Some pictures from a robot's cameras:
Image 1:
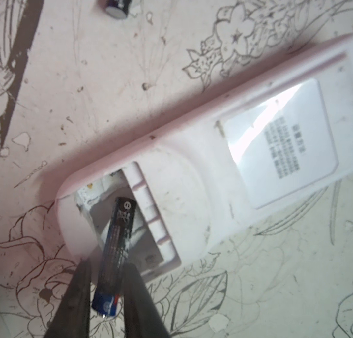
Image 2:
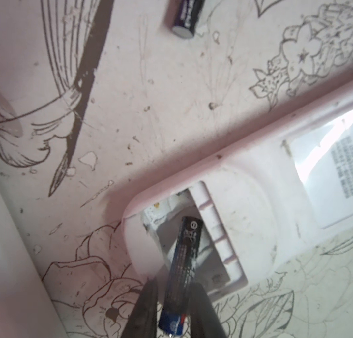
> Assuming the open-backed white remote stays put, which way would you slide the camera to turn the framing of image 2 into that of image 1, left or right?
Right
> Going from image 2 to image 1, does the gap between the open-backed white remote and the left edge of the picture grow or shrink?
Shrink
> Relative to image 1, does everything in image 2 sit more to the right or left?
Right
